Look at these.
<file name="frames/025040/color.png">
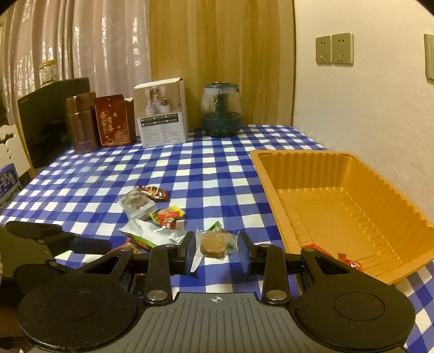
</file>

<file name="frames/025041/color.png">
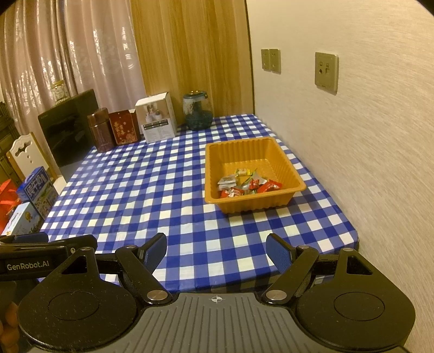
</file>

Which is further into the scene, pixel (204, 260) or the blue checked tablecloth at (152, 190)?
the blue checked tablecloth at (152, 190)

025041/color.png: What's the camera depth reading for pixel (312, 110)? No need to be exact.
47 cm

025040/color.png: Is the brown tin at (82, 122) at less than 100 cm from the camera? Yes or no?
yes

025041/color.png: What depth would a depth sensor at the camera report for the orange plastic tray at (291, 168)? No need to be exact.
46 cm

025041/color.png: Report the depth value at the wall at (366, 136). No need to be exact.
30 cm

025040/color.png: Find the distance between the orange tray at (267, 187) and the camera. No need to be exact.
23 cm

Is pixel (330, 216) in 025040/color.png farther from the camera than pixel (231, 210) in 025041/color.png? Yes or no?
no

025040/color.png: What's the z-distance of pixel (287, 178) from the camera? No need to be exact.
34 cm

